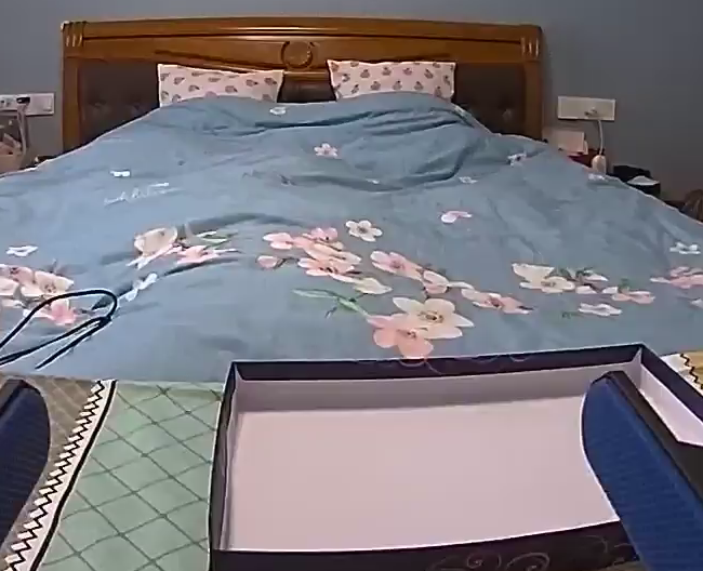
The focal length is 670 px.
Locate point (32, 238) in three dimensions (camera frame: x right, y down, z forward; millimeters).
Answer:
(-573, -73, 1106)

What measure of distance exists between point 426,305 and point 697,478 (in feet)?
2.31

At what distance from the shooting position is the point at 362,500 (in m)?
0.35

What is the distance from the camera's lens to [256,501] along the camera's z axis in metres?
0.34

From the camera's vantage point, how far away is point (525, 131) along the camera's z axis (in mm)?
2363

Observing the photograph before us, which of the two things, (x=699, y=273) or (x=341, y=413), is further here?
(x=699, y=273)

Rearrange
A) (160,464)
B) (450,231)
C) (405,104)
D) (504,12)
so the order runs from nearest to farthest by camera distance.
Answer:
(160,464)
(450,231)
(405,104)
(504,12)

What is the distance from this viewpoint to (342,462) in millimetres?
382

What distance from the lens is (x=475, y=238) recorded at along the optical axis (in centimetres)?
118.3

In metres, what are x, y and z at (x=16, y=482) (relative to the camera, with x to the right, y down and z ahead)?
(-0.050, 0.032, 0.089)

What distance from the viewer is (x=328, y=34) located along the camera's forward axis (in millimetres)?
2267

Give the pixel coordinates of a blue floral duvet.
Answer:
(308,234)

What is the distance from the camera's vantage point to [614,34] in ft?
7.77

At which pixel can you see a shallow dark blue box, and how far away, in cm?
[422, 563], 27.2 cm

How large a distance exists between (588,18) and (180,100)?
159.1 cm

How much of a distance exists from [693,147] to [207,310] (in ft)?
8.28

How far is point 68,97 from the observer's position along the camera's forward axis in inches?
89.08

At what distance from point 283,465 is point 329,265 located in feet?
1.61

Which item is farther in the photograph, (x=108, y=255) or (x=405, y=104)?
(x=405, y=104)
